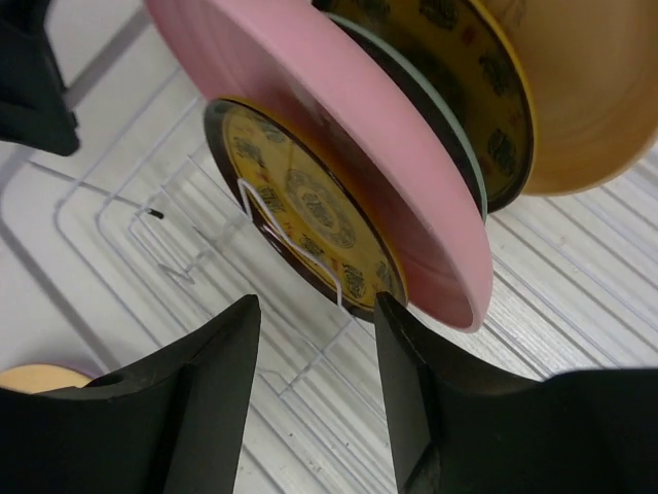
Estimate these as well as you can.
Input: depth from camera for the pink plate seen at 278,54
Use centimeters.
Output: 9 centimetres
